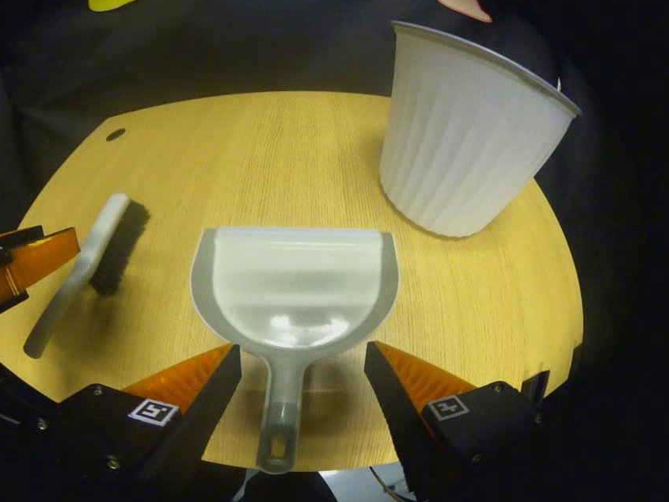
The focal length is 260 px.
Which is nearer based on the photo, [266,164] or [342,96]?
[266,164]

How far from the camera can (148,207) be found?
0.26m

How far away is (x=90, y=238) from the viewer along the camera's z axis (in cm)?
16.9

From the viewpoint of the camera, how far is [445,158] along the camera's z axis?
0.612 feet

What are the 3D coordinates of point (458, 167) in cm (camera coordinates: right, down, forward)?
(10.2, -7.7, 18.7)

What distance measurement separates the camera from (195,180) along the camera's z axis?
29.1 cm

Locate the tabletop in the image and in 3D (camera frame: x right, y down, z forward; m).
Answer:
(245,158), at (-0.116, -0.144, 0.320)

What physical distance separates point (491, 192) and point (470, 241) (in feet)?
0.35

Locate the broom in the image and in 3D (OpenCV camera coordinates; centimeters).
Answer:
(91, 265), at (-22.0, 1.2, 16.0)

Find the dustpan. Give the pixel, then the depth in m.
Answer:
(293,288), 0.223 m

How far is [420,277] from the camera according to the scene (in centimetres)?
25.9

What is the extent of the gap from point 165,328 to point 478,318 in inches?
12.38

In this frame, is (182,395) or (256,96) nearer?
(182,395)

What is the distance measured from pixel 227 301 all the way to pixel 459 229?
248 mm

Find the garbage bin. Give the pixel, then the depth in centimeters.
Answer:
[464,158], 17.5 centimeters

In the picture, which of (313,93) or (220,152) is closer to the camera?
(220,152)

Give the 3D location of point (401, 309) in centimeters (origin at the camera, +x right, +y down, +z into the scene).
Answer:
(6.5, 6.2, 23.8)

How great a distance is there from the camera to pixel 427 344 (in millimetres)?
223

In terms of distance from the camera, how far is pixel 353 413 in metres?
0.18

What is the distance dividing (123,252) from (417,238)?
0.33 meters

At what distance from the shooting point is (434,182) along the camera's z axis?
0.22 m
